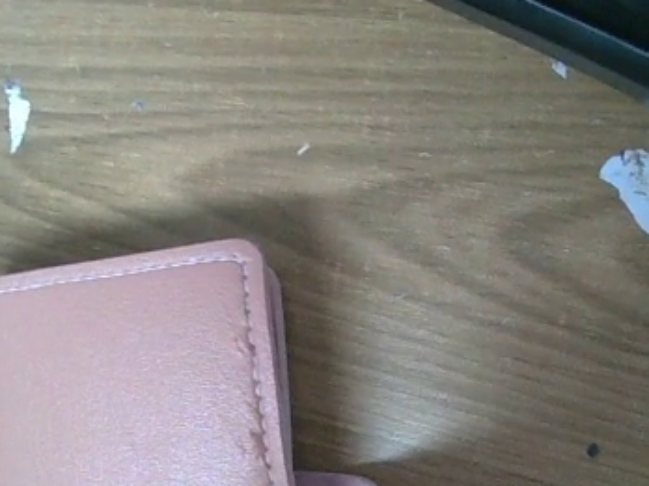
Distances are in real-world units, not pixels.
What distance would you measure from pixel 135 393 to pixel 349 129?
6.3cm

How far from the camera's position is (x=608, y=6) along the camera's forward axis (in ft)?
0.292

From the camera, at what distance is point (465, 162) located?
0.432 feet

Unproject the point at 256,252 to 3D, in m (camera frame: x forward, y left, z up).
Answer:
(0.126, 0.011, -0.002)

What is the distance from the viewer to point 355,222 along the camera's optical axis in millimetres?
139

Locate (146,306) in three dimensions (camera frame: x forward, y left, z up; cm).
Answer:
(13.0, 3.1, -1.1)

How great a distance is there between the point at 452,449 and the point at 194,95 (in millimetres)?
87

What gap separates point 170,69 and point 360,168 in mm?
47

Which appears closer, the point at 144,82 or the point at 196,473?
the point at 196,473

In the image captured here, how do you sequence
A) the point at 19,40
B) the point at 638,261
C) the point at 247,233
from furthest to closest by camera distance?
the point at 19,40
the point at 247,233
the point at 638,261

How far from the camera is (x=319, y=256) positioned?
0.466ft

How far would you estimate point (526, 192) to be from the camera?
127 millimetres

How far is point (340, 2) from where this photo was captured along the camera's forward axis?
142 millimetres

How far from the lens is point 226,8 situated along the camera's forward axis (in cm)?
15.2

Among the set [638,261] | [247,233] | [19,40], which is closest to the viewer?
[638,261]

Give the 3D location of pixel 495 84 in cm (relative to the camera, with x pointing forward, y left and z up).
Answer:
(13.0, -3.0, 2.8)

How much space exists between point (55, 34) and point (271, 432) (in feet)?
0.337

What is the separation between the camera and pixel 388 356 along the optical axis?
0.136m

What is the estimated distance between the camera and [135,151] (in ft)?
0.523

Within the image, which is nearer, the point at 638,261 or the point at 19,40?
the point at 638,261

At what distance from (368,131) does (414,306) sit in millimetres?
34

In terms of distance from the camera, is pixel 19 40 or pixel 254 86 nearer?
pixel 254 86
